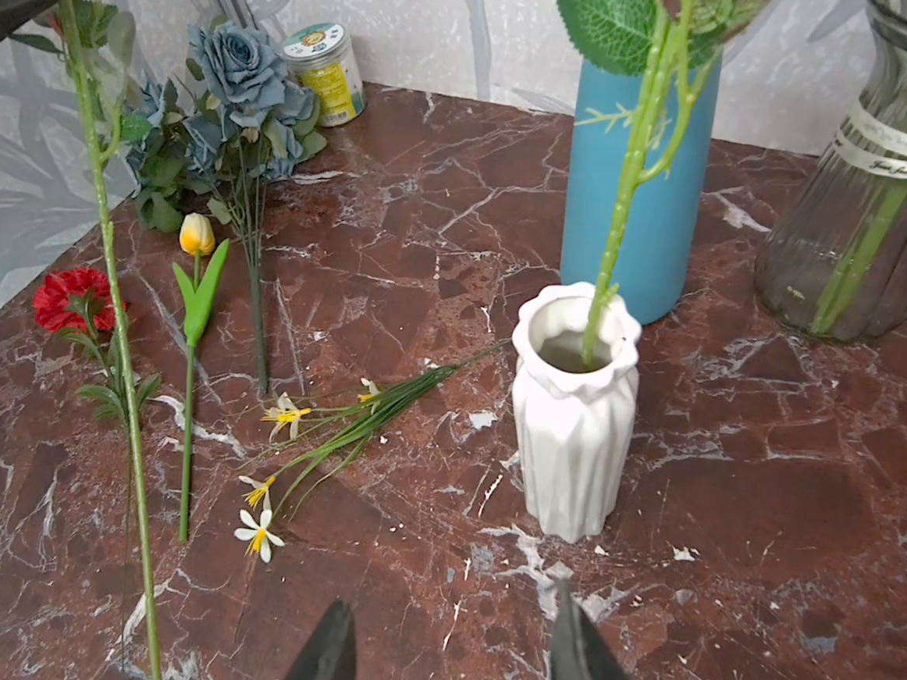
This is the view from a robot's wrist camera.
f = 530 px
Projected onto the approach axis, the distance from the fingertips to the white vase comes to 5 inches.
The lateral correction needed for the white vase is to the right.
